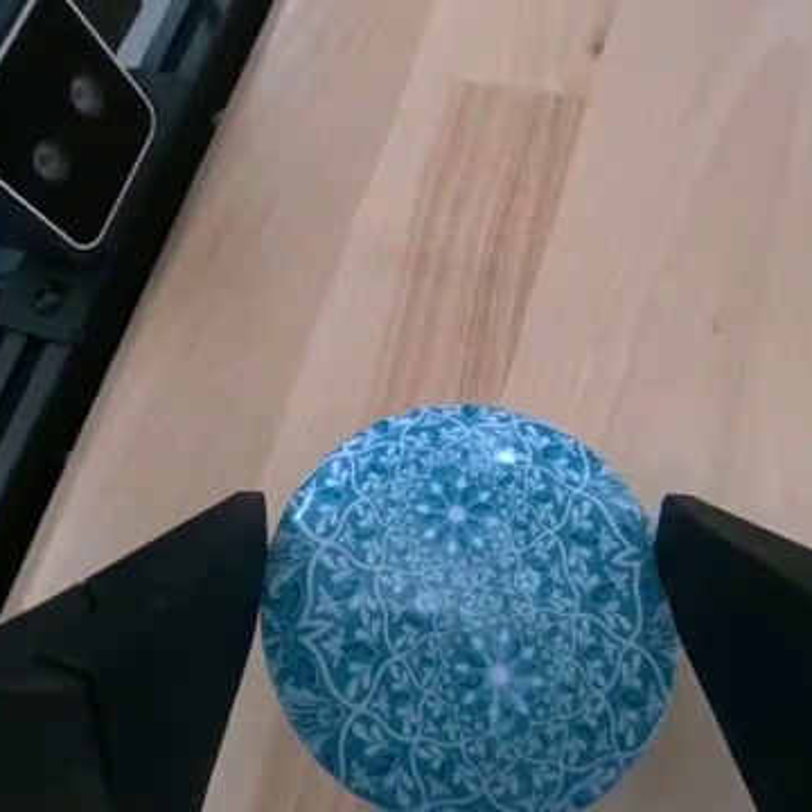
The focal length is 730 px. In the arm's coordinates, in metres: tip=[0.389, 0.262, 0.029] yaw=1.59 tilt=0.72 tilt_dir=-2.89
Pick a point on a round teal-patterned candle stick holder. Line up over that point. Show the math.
Round teal-patterned candle stick holder: pixel (468, 598)
Where the gripper would land: (474, 526)
Error right in the picture: about 0.000 m
Error up in the picture: about -0.011 m
Picture right, in the arm's axes = (cos(yaw), sin(yaw)) = (cos(1.59), sin(1.59)) = (-0.019, 1.000)
Picture up, in the arm's axes = (-sin(yaw), cos(yaw)) = (-1.000, -0.019)
Move = error right * picture right + error up * picture up = 0.000 * (-0.019, 1.000) + (-0.011) * (-1.000, -0.019) = (0.011, 0.000) m
Target = tip + move = (0.389, 0.262) + (0.011, 0.000) = (0.400, 0.262) m
Distance to move = sqrt(0.011^2 + 0.000^2) = 0.011 m
Lined up to begin with (within 0.02 m)? 0.011 < 0.02, so yes
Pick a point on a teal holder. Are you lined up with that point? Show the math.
Teal holder: pixel (283, 610)
Where the gripper would land: (474, 526)
Error right in the picture: about -0.026 m
Error up in the picture: about -0.012 m
Picture right, in the arm's axes = (cos(yaw), sin(yaw)) = (cos(1.59), sin(1.59)) = (-0.019, 1.000)
Picture up, in the arm's axes = (-sin(yaw), cos(yaw)) = (-1.000, -0.019)
Move = error right * picture right + error up * picture up = -0.026 * (-0.019, 1.000) + (-0.012) * (-1.000, -0.019) = (0.012, -0.026) m
Target = tip + move = (0.389, 0.262) + (0.012, -0.026) = (0.401, 0.236) m
Distance to move = sqrt(0.012^2 + (-0.026)^2) = 0.029 m
Lined up (within 0.02 m)? 0.029 >= 0.02, so no
